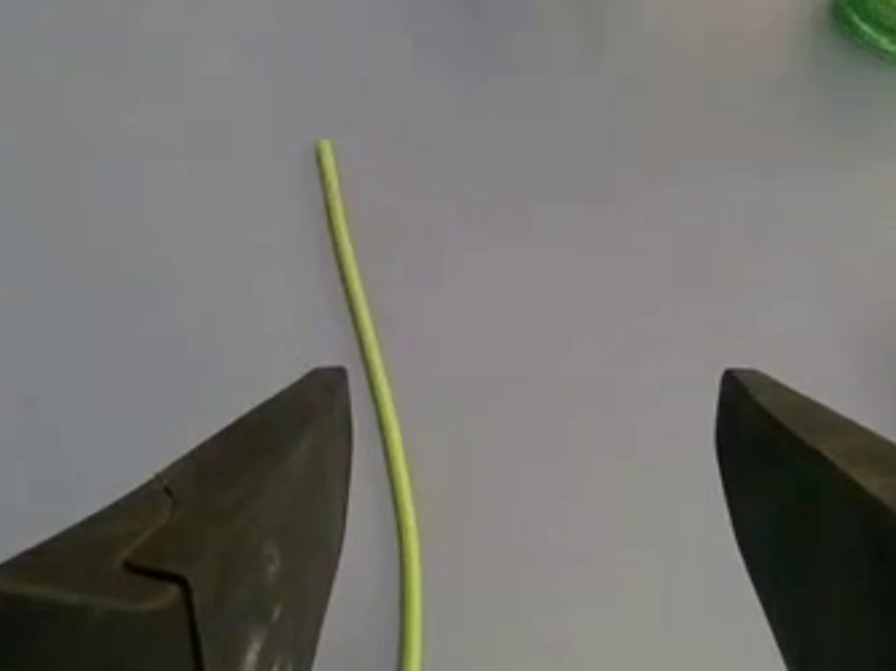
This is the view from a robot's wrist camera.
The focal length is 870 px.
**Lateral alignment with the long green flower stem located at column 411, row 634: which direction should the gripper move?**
left

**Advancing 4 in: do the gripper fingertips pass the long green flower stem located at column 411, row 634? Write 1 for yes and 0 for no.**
1

